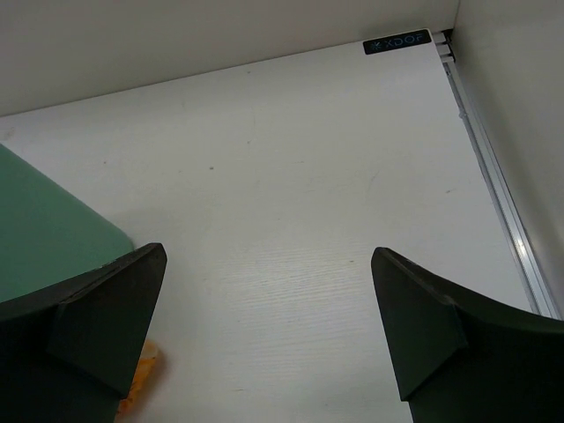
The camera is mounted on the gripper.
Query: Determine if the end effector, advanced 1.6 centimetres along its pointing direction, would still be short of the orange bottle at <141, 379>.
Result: Yes.
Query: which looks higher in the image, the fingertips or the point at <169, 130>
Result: The point at <169, 130>.
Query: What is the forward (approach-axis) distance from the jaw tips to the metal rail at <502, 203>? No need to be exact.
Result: 23 centimetres.
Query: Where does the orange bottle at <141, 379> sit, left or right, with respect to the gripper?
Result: Left.
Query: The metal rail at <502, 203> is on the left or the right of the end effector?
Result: Right.
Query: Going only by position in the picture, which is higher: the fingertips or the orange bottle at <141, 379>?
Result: The fingertips.
